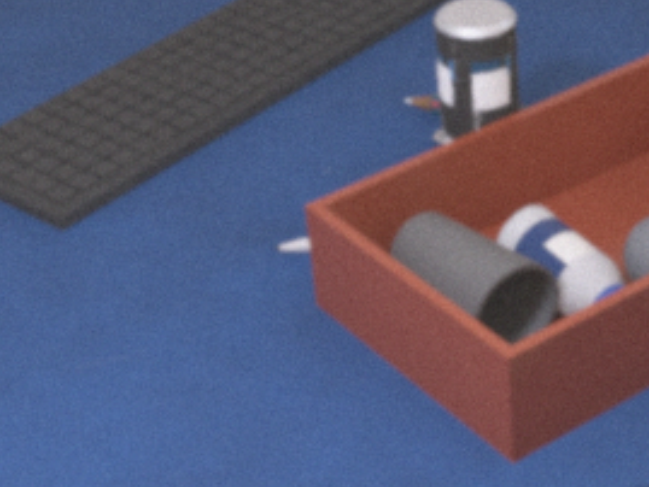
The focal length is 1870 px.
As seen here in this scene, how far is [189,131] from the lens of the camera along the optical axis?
4.439 ft

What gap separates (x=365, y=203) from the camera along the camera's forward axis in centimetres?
116.4

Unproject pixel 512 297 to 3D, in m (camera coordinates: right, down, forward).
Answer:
(0.115, 0.033, 1.141)

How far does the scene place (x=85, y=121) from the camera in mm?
1371

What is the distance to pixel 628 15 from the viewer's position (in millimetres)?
1471

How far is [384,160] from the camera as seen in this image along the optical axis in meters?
1.324

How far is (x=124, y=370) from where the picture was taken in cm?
115.3

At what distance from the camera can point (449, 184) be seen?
1.198 metres

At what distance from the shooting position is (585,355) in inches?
40.96

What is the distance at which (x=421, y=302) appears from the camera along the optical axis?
3.496ft
